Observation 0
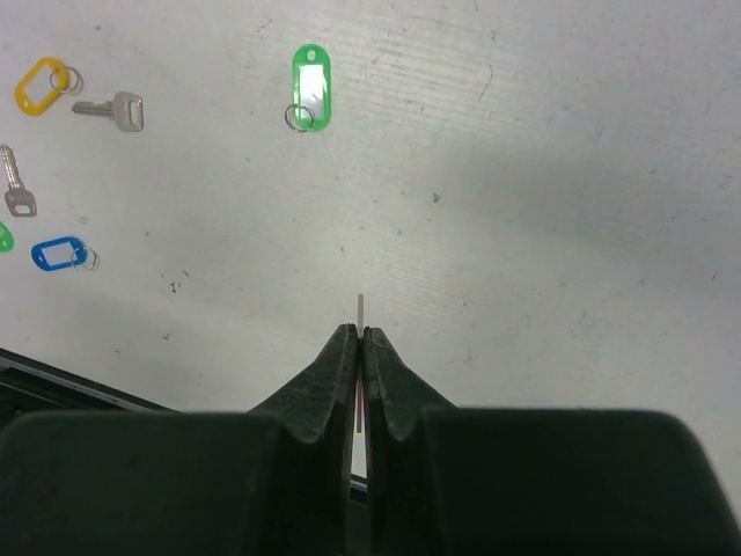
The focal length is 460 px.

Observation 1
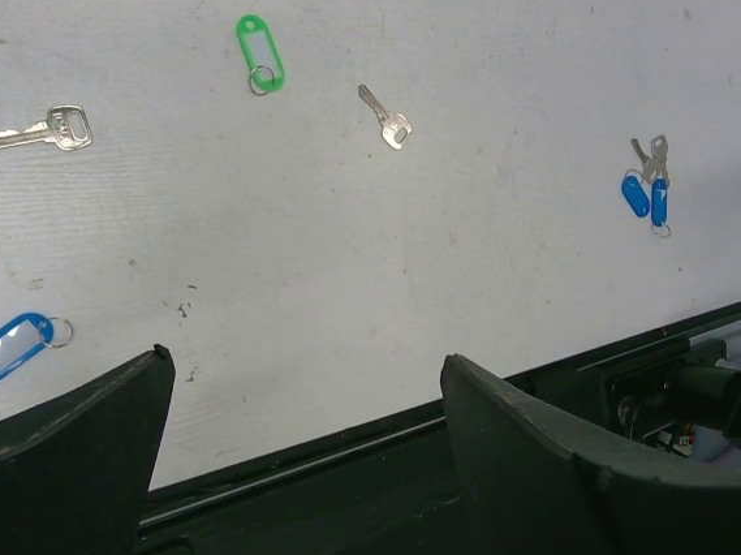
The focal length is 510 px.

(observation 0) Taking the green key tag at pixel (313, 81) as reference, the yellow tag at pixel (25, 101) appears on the left side in the photo.
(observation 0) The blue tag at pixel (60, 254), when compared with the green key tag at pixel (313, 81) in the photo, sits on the left.
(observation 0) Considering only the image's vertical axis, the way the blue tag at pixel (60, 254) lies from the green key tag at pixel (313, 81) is down.
